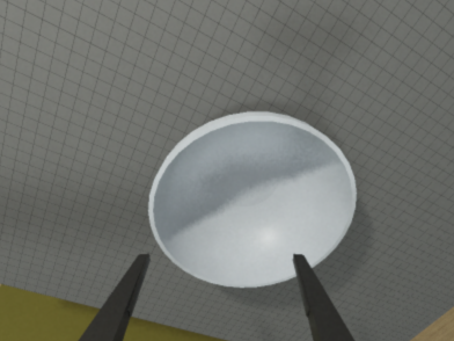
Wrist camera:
The gap between the jaw tips and the bowl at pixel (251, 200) is about 126 millimetres.
In the gripper's camera frame, the direction toward the spot at pixel (314, 37) is up.
The in-plane displacement between the gripper axis and the spot at pixel (159, 33) amounts to 43 millimetres left and 97 millimetres up.
